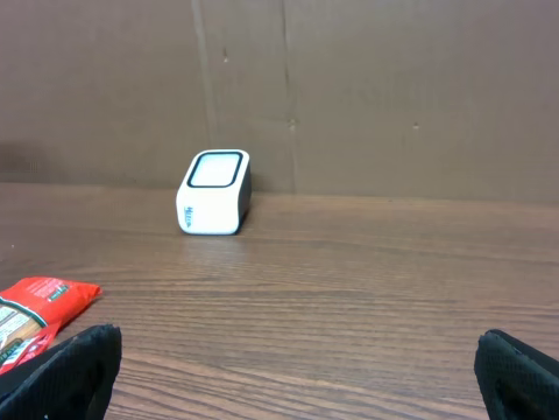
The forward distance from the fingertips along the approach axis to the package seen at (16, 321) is 8 in.
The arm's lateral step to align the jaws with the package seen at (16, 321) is 10 in left.
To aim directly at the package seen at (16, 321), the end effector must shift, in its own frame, down.
